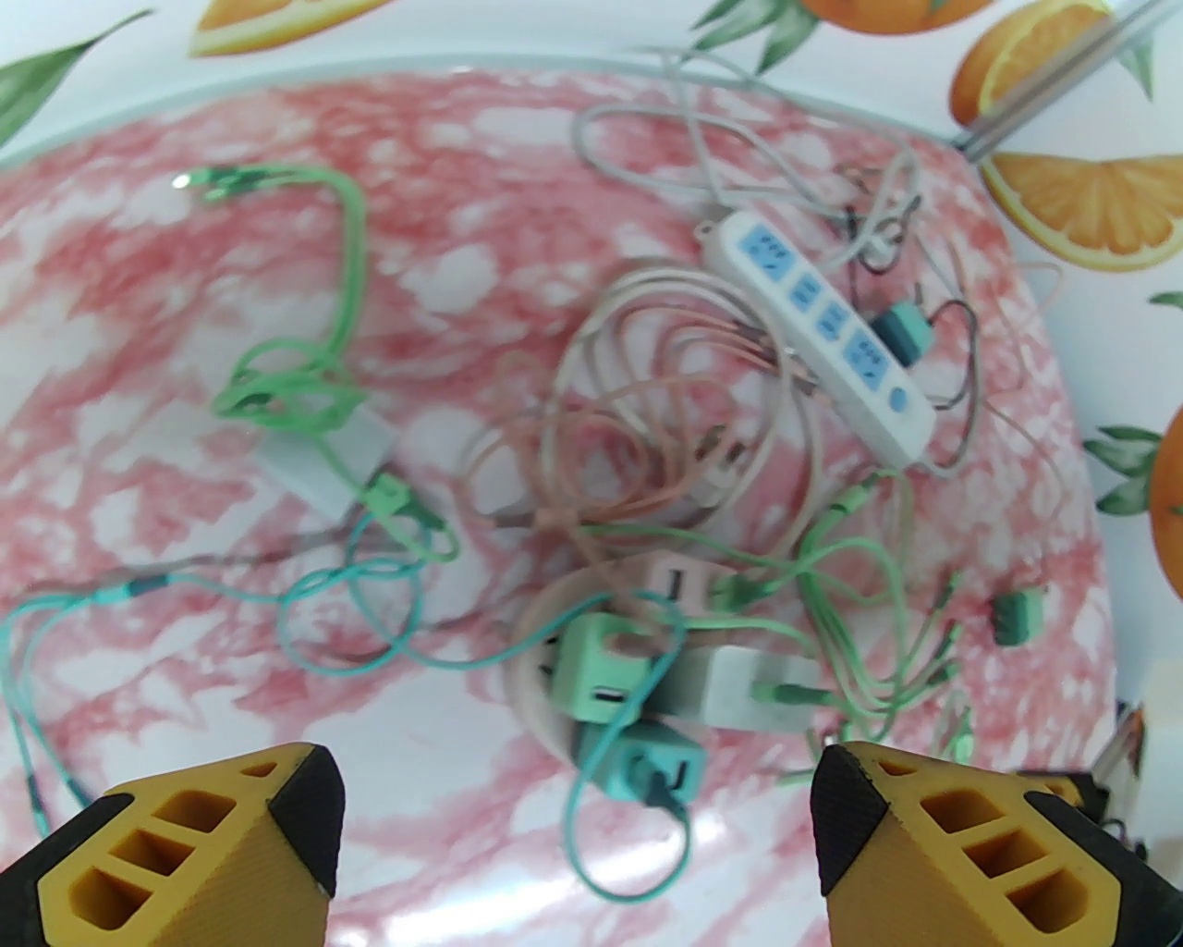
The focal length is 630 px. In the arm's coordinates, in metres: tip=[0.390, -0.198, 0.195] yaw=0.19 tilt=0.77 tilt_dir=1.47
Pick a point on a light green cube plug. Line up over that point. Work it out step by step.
Light green cube plug: at (591, 676)
Spot straight below the gripper: (432, 679)
Error right in the image ≈ 0.049 m
Error up in the image ≈ 0.007 m
Image right, in the arm's axes = (cos(yaw), sin(yaw)) = (cos(0.19), sin(0.19)) = (0.982, 0.189)
Image up, in the arm's axes = (-sin(yaw), cos(yaw)) = (-0.189, 0.982)
Move = error right · image right + error up · image up = 0.049 · (0.982, 0.189) + 0.007 · (-0.189, 0.982) = (0.047, 0.016) m
New position = tip + move = (0.390, -0.198) + (0.047, 0.016) = (0.437, -0.182) m
Distance to move = √(0.047² + 0.016²) = 0.050 m
Lined up before the move (within 0.02 m)? 0.050 ≥ 0.02, so no
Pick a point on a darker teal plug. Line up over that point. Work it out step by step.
Darker teal plug: at (651, 763)
Spot straight below the gripper: (432, 679)
Error right in the image ≈ 0.070 m
Error up in the image ≈ -0.027 m
Image right, in the arm's axes = (cos(yaw), sin(yaw)) = (cos(0.19), sin(0.19)) = (0.982, 0.189)
Image up, in the arm's axes = (-sin(yaw), cos(yaw)) = (-0.189, 0.982)
Move = error right · image right + error up · image up = 0.070 · (0.982, 0.189) + (-0.027) · (-0.189, 0.982) = (0.074, -0.013) m
New position = tip + move = (0.390, -0.198) + (0.074, -0.013) = (0.464, -0.211) m
Distance to move = √(0.074² + (-0.013)²) = 0.075 m
Lined up before the move (within 0.02 m)? 0.075 ≥ 0.02, so no
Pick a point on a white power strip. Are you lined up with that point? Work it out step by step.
White power strip: at (816, 325)
Spot straight below the gripper: (432, 679)
Error right in the image ≈ 0.210 m
Error up in the image ≈ 0.193 m
Image right, in the arm's axes = (cos(yaw), sin(yaw)) = (cos(0.19), sin(0.19)) = (0.982, 0.189)
Image up, in the arm's axes = (-sin(yaw), cos(yaw)) = (-0.189, 0.982)
Move = error right · image right + error up · image up = 0.210 · (0.982, 0.189) + 0.193 · (-0.189, 0.982) = (0.170, 0.229) m
New position = tip + move = (0.390, -0.198) + (0.170, 0.229) = (0.560, 0.031) m
Distance to move = √(0.170² + 0.229²) = 0.285 m
Lined up (within 0.02 m)? 0.285 ≥ 0.02, so no
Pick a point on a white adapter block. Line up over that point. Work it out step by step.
White adapter block: at (730, 690)
Spot straight below the gripper: (432, 679)
Error right in the image ≈ 0.099 m
Error up in the image ≈ -0.002 m
Image right, in the arm's axes = (cos(yaw), sin(yaw)) = (cos(0.19), sin(0.19)) = (0.982, 0.189)
Image up, in the arm's axes = (-sin(yaw), cos(yaw)) = (-0.189, 0.982)
Move = error right · image right + error up · image up = 0.099 · (0.982, 0.189) + (-0.002) · (-0.189, 0.982) = (0.098, 0.017) m
New position = tip + move = (0.390, -0.198) + (0.098, 0.017) = (0.488, -0.181) m
Distance to move = √(0.098² + 0.017²) = 0.099 m
Lined up before the move (within 0.02 m)? 0.099 ≥ 0.02, so no
